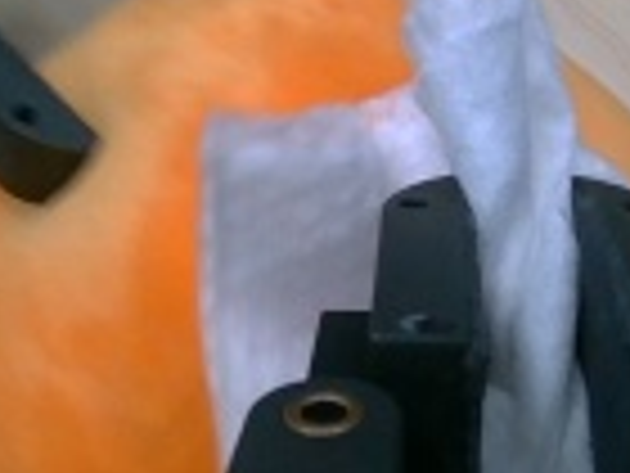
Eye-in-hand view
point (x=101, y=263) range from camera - 4.4 in
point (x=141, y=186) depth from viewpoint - 4.6 in
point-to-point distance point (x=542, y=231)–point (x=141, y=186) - 1.9 in
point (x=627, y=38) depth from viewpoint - 10.5 in
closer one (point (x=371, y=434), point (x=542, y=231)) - point (x=371, y=434)
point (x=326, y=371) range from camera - 3.1 in
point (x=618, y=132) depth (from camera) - 5.3 in
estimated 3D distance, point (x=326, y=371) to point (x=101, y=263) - 1.6 in
